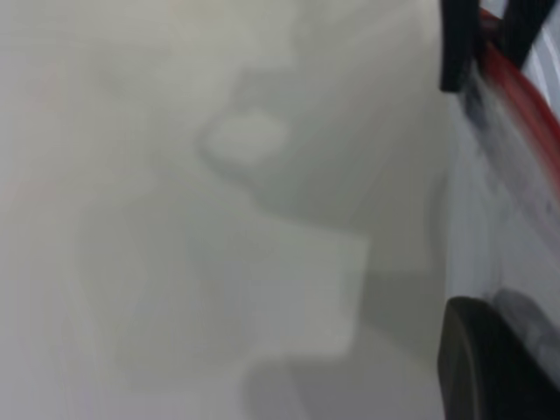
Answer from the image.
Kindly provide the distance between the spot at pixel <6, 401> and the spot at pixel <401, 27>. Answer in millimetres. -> Roughly 290 mm in a straight line.
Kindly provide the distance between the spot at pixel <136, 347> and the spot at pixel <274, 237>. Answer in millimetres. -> Roughly 89 mm in a straight line.
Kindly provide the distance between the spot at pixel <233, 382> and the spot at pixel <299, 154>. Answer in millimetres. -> Roughly 124 mm in a straight line.
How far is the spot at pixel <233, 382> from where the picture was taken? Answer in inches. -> About 10.3 in.
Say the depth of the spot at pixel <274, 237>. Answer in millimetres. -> It's roughly 282 mm from the lens.
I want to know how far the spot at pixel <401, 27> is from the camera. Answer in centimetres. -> Its depth is about 31.4 cm.
